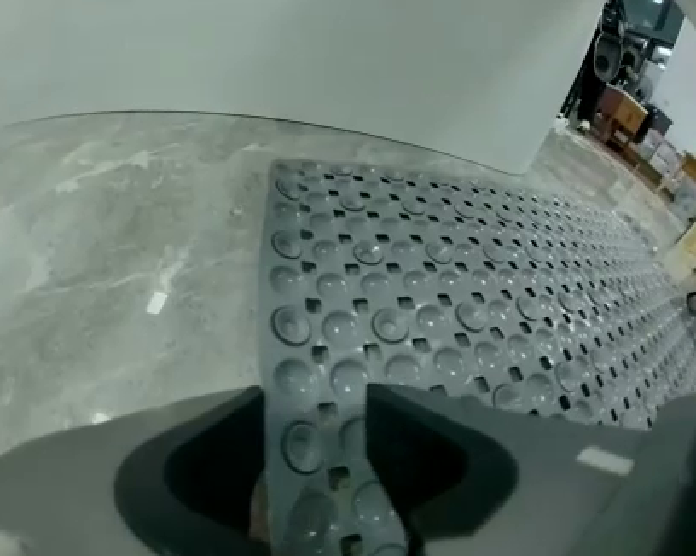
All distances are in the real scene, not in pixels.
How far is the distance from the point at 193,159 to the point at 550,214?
425 mm

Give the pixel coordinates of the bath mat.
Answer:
(316, 481)

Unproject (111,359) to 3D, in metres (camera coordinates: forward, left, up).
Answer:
(0.098, 0.120, -0.044)

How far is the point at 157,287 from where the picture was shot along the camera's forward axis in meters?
0.129

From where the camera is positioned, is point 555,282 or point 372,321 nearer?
point 372,321

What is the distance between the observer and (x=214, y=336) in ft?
0.398

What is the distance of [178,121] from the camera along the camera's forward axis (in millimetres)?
268

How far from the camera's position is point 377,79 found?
26.9 centimetres

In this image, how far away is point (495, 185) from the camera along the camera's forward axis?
0.292 m

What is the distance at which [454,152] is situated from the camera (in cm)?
33.8

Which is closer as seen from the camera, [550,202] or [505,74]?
[505,74]

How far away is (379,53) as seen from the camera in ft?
0.800

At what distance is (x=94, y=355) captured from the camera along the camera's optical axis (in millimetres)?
96

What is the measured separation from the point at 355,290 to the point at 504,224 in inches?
7.31

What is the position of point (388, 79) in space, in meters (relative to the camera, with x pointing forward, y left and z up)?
(0.268, -0.055, 0.244)

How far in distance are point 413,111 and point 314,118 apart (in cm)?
13.2

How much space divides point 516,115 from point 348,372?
39.0 cm

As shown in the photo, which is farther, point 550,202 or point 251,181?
point 550,202
